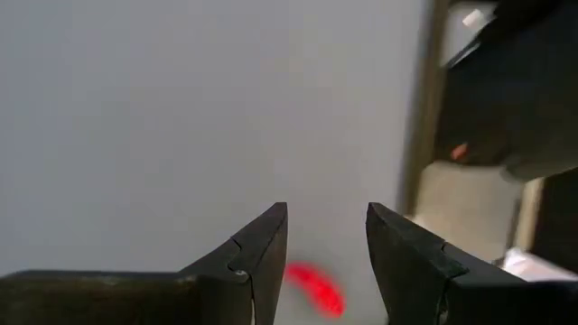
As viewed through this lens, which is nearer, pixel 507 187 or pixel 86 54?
pixel 86 54

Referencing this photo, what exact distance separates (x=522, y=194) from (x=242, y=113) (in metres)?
0.29

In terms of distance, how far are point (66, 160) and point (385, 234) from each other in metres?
0.14

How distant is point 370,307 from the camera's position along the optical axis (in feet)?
0.76

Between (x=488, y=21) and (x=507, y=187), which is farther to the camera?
(x=507, y=187)

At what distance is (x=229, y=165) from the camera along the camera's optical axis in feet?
0.55

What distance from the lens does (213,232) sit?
0.17 metres

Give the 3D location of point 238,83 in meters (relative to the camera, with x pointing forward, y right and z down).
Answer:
(0.162, -0.029, -0.045)

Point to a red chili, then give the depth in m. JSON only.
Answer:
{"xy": [316, 288], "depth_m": 0.197}

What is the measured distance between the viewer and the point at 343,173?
19.9 cm

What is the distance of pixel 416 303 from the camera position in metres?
0.07

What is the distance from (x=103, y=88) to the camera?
137 mm

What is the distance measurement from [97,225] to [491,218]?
1.030 feet

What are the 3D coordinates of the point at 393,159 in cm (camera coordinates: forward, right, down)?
(21.4, 7.4, -0.4)

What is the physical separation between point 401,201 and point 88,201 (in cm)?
20.2

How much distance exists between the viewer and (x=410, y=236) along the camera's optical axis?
0.249 feet

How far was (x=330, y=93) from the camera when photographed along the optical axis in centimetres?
18.5

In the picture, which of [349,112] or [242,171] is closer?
[242,171]
